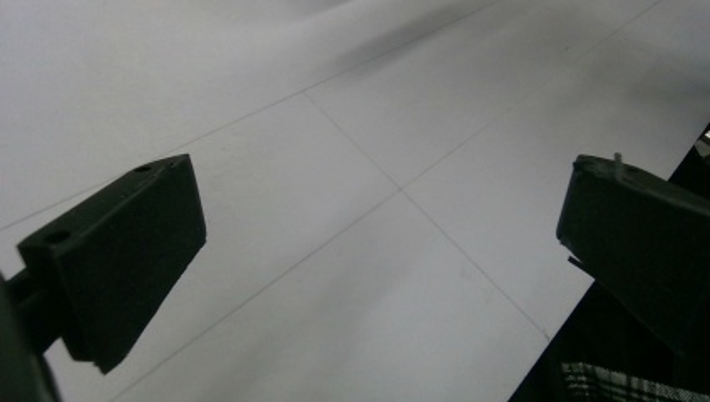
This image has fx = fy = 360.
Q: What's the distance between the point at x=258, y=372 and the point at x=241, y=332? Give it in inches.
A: 0.7in
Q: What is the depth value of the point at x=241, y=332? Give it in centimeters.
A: 15.7cm
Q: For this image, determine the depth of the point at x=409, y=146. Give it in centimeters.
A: 22.8cm
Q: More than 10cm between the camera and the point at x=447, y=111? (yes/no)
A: yes
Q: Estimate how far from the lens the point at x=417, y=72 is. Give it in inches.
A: 10.5in
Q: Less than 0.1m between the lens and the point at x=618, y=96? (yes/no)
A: no
